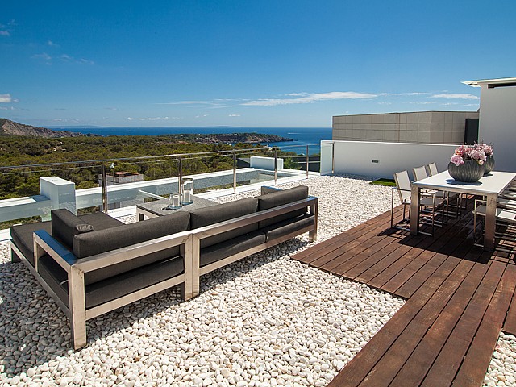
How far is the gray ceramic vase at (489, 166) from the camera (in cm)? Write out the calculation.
Edges: (490, 155), (487, 174)
Real size ≈ 33.0 cm
Apparent size = sqrt((490 - 487)^2 + (174 - 155)^2) = 19 px
Focal length ≈ 350 px
Distance = focal length * real size / apparent size = 350 * 33.0 / 19 = 607.9 cm
